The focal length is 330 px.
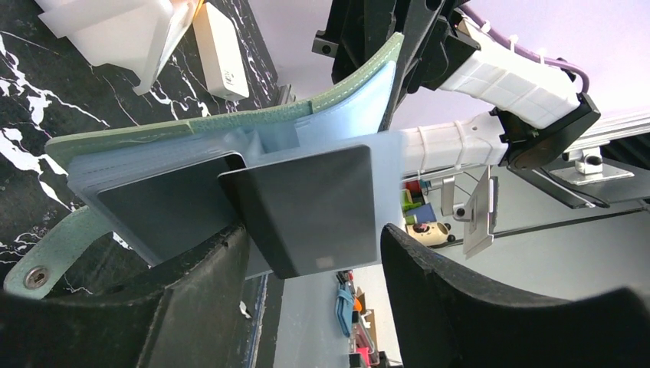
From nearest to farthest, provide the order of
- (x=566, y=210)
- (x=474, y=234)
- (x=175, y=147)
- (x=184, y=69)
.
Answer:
1. (x=175, y=147)
2. (x=184, y=69)
3. (x=474, y=234)
4. (x=566, y=210)

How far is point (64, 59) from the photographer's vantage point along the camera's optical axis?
20.8 centimetres

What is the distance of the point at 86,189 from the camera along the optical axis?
0.116 meters

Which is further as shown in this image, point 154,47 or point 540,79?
point 540,79

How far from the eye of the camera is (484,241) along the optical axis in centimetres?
80.4

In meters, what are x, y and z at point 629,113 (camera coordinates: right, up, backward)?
(0.701, 0.165, -0.738)

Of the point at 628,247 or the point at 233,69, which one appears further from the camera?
the point at 628,247

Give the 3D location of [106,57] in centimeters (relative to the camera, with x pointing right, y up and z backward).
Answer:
(-14.3, 8.7, -22.0)

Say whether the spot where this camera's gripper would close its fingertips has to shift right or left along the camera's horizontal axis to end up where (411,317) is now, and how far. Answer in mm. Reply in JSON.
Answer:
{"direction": "right", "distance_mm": 30}

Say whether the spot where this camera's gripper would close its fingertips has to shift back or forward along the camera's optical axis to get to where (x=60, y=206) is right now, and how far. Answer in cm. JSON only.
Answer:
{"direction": "forward", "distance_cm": 3.6}

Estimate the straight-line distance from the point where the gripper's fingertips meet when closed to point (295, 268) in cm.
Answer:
2.7

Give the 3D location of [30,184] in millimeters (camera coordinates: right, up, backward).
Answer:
(-153, 1, -173)

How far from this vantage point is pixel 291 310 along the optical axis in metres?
0.486

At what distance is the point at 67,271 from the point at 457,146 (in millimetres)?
445

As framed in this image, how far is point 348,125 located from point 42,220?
0.559ft

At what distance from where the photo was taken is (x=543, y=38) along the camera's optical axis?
2.125 ft

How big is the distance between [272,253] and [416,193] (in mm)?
3475

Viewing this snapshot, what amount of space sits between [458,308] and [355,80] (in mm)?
91

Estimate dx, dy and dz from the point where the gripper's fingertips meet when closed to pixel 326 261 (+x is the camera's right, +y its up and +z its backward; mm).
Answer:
(6, -19, -12)

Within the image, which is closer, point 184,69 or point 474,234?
point 184,69

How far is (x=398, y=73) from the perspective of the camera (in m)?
0.168

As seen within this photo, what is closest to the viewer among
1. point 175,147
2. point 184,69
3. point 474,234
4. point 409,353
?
point 409,353

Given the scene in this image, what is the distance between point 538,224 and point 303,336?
321.2 cm

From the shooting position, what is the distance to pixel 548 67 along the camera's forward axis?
37.8cm

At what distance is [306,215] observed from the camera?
0.139m

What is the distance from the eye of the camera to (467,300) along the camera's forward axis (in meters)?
0.063

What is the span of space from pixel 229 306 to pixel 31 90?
0.177 metres
